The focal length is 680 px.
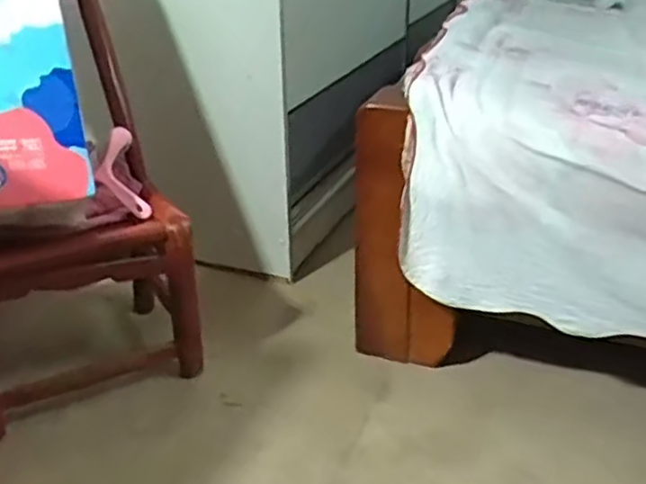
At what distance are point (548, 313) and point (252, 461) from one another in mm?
512

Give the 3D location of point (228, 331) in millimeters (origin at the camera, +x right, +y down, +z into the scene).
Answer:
(-179, 171, 1299)

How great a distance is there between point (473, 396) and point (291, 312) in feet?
1.443

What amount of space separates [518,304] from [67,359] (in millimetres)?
813

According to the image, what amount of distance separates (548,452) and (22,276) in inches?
33.08

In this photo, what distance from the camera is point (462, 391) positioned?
1.125 meters

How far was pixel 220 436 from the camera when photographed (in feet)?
3.580

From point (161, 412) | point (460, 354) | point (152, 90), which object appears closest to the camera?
point (161, 412)

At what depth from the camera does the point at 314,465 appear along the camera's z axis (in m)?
1.029

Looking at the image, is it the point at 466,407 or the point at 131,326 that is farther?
the point at 131,326

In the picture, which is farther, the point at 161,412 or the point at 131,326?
the point at 131,326

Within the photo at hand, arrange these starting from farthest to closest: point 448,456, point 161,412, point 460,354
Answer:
point 460,354, point 161,412, point 448,456

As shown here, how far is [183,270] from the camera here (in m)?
1.129

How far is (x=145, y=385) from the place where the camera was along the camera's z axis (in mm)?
1193

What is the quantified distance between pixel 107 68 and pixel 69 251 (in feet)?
1.068

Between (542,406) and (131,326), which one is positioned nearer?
(542,406)

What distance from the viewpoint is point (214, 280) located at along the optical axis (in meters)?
1.440

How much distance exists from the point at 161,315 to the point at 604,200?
87.0 centimetres

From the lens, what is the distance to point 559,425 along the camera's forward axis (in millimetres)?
1058

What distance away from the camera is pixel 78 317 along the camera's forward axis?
1.276 meters

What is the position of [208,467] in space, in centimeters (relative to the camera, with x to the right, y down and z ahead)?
(-17.4, 34.2, 103.5)

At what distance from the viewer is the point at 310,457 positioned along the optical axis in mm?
1044

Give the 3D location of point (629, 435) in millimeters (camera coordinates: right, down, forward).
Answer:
(463, 293, 1031)
